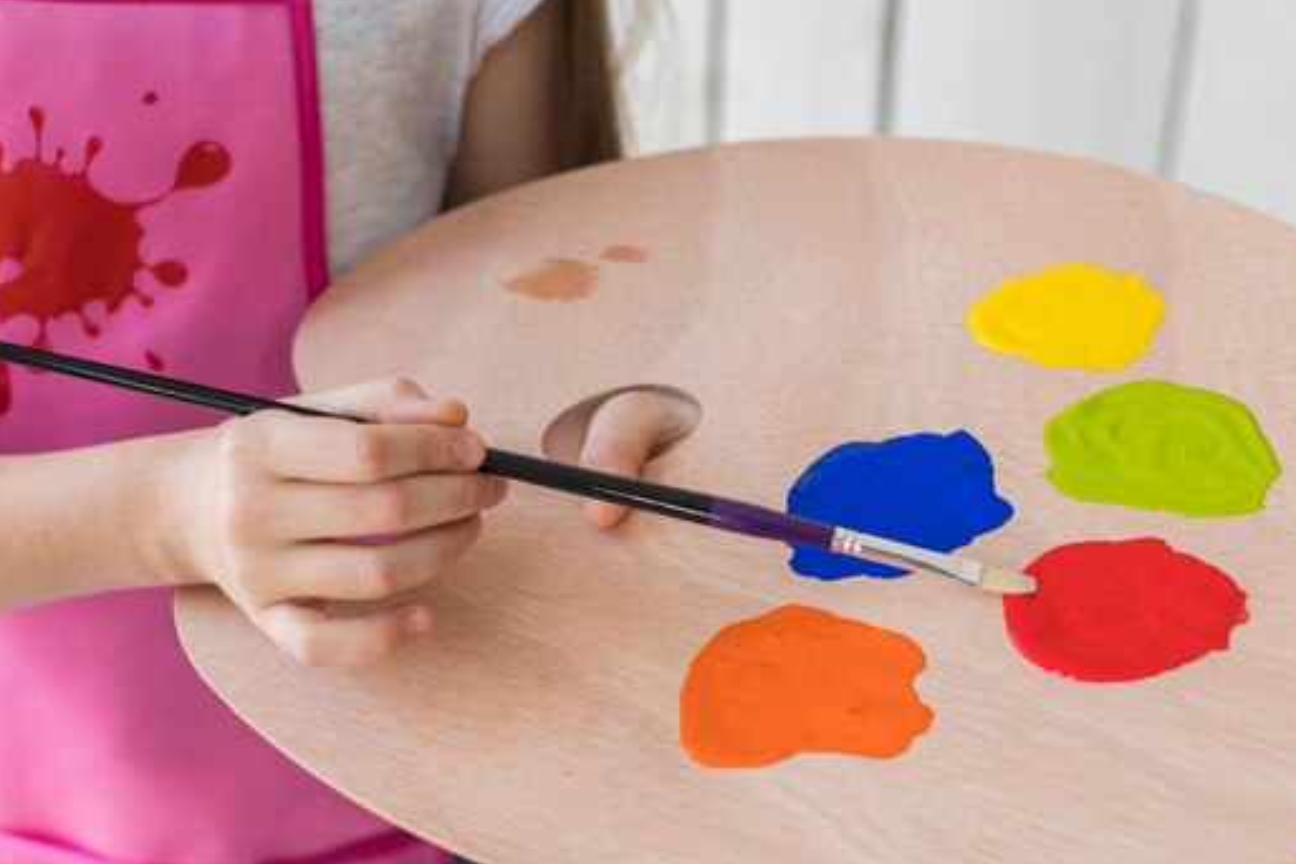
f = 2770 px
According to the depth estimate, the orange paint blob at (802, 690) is 63.6 centimetres from the camera.
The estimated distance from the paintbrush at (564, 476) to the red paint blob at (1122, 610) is 13.6 centimetres.
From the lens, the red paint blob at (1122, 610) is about 65.3 centimetres away.
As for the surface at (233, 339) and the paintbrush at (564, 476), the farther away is the surface at (233, 339).
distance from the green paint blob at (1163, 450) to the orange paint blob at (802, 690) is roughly 13.0 centimetres
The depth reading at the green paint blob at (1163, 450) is 70.5 centimetres.
